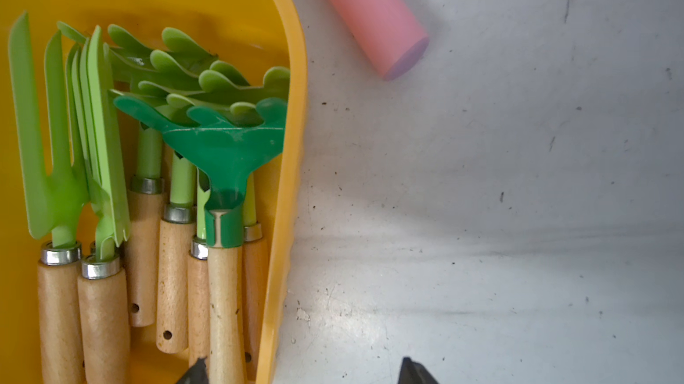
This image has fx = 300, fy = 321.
Q: Would the pink handle seen at (389, 33) remain out ahead of the end effector after it moves 5 cm forward?
[A] Yes
[B] No
A: A
Q: what's the in-plane offset to the pink handle seen at (389, 33) from the tool tip's line
[A] left 3.5 cm and up 9.6 cm
[B] left 3.5 cm and down 9.6 cm
[C] right 3.5 cm and up 9.6 cm
[D] right 3.5 cm and down 9.6 cm
A: C
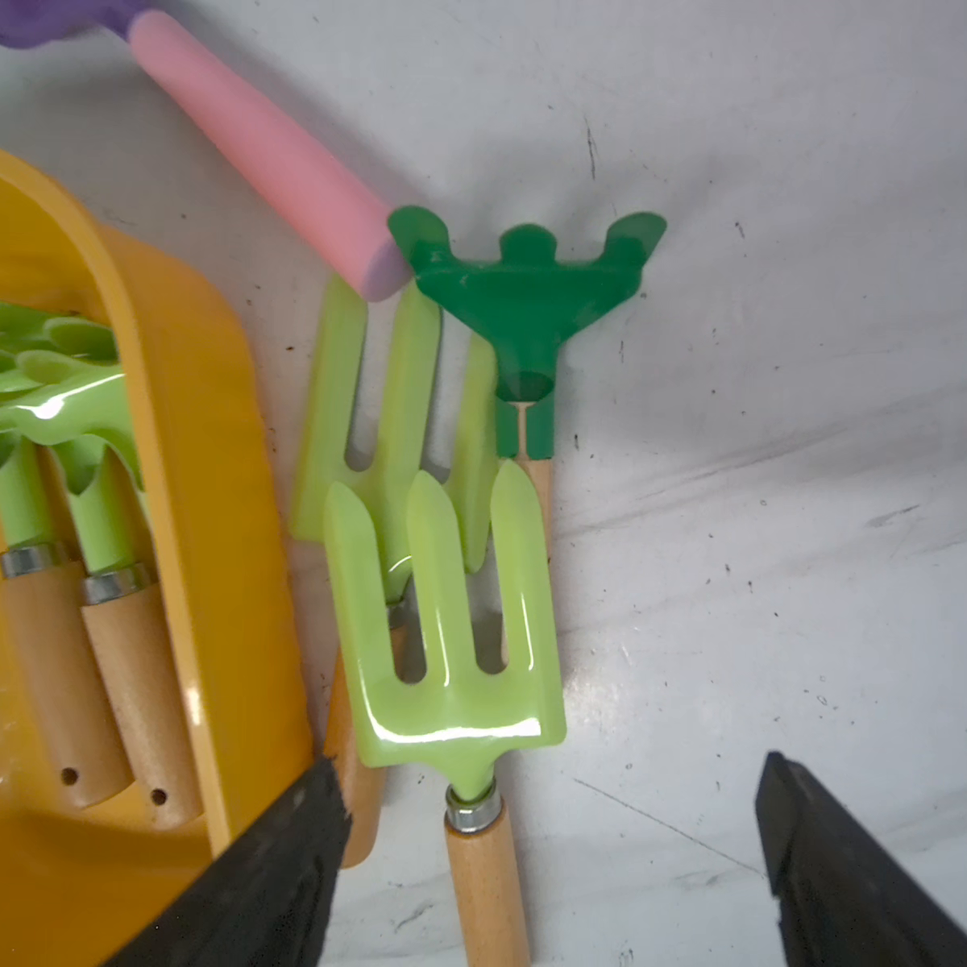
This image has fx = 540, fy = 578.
Q: Would the pink handle remain out ahead of the end effector after it moves 9 cm forward?
[A] No
[B] Yes
A: B
Q: what's the in-plane offset to the pink handle from the tool tip's line
[A] left 8.0 cm and up 9.3 cm
[B] right 8.0 cm and up 9.3 cm
[C] right 8.0 cm and down 9.3 cm
[D] left 8.0 cm and down 9.3 cm
A: A
